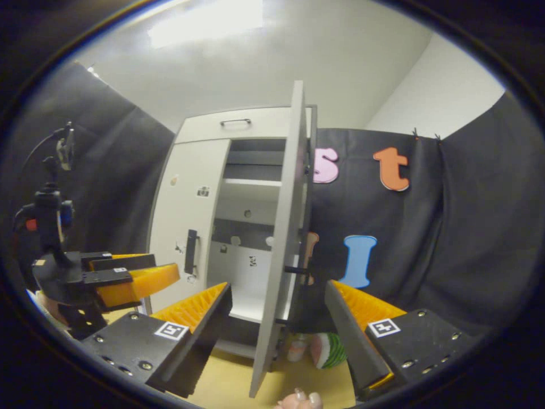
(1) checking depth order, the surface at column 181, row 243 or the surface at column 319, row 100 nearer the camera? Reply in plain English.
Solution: It looks like the surface at column 181, row 243 is nearer.
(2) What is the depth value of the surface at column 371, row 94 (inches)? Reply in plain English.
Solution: 49.0 inches or so.
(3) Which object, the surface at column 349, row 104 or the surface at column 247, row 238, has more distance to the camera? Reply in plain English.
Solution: That's the surface at column 349, row 104.
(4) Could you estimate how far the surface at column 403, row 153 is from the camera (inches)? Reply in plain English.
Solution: That's 27.7 inches.
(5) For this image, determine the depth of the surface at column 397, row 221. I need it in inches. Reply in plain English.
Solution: I'd say 26.6 inches.
